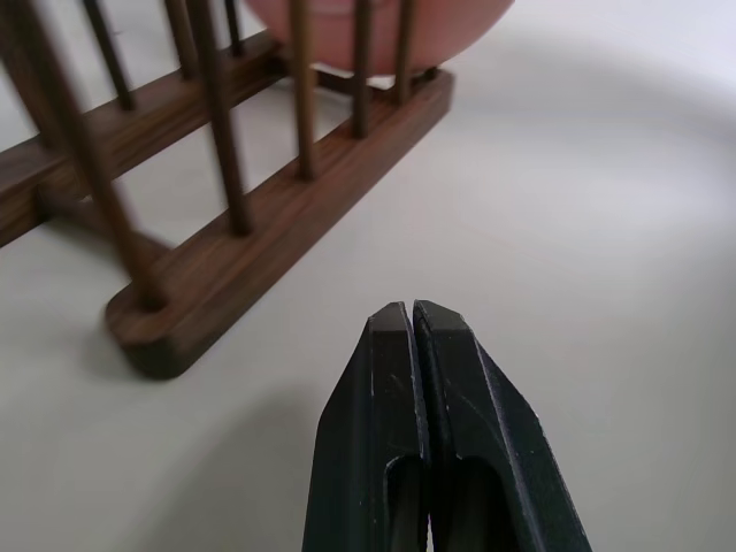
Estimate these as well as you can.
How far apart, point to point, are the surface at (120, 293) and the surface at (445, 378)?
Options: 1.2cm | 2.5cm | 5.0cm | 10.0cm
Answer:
10.0cm
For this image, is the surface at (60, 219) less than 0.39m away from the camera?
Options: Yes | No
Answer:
Yes
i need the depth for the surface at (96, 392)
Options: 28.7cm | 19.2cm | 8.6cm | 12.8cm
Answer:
12.8cm
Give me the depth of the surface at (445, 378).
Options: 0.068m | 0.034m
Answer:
0.068m
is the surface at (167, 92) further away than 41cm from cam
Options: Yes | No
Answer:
No
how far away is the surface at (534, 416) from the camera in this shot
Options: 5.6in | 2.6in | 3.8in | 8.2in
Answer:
2.6in
